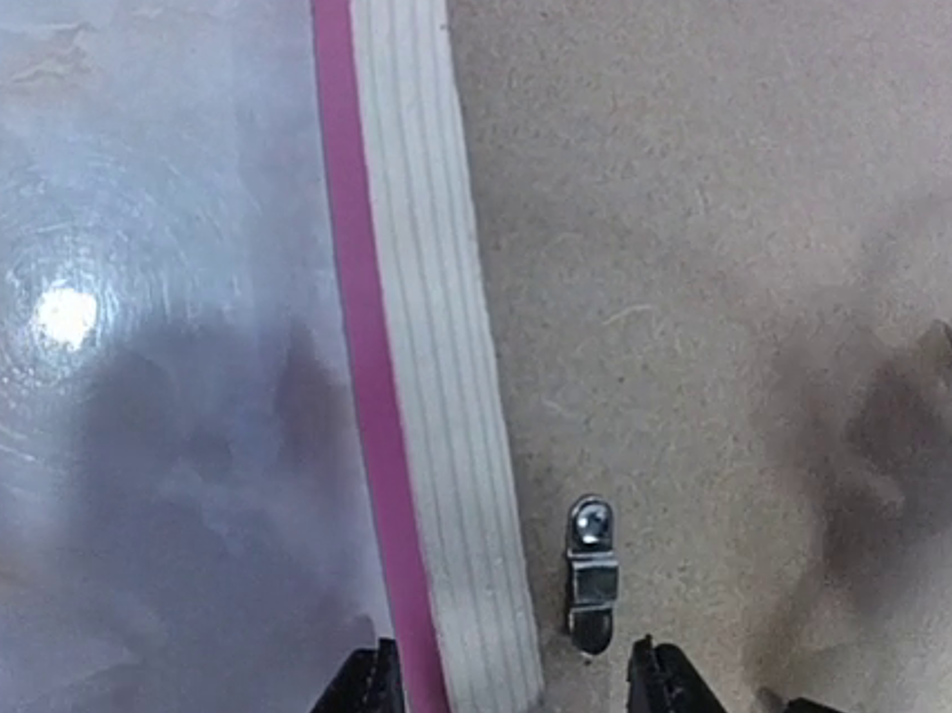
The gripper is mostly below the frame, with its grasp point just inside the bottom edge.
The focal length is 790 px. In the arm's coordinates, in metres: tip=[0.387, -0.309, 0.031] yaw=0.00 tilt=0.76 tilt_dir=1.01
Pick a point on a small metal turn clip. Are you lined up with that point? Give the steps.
Small metal turn clip: pixel (586, 575)
Spot straight below the gripper: (500, 672)
Gap right in the image ~ 0.017 m
Gap up in the image ~ 0.011 m
Image right, in the arm's axes = (cos(yaw), sin(yaw)) = (cos(0.00), sin(0.00)) = (1.000, 0.000)
Image up, in the arm's axes = (-sin(yaw), cos(yaw)) = (0.000, 1.000)
Move = gap right * image right + gap up * image up = 0.017 * (1.000, 0.000) + 0.011 * (0.000, 1.000) = (0.017, 0.011) m
New position = tip + move = (0.387, -0.309) + (0.017, 0.011) = (0.404, -0.298) m
Length of the move = sqrt(0.017**2 + 0.011**2) = 0.02025 m
Lined up (within 0.02 m)? 0.02025 >= 0.02, so no
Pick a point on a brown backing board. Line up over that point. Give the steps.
Brown backing board: pixel (796, 200)
Spot straight below the gripper: (500, 672)
Gap right in the image ~ 0.068 m
Gap up in the image ~ 0.074 m
Image right, in the arm's axes = (cos(yaw), sin(yaw)) = (cos(0.00), sin(0.00)) = (1.000, 0.000)
Image up, in the arm's axes = (-sin(yaw), cos(yaw)) = (0.000, 1.000)
Move = gap right * image right + gap up * image up = 0.068 * (1.000, 0.000) + 0.074 * (0.000, 1.000) = (0.068, 0.074) m
New position = tip + move = (0.387, -0.309) + (0.068, 0.074) = (0.455, -0.235) m
Length of the move = sqrt(0.068**2 + 0.074**2) = 0.100 m
Lined up already (within 0.02 m)? 0.100 >= 0.02, so no
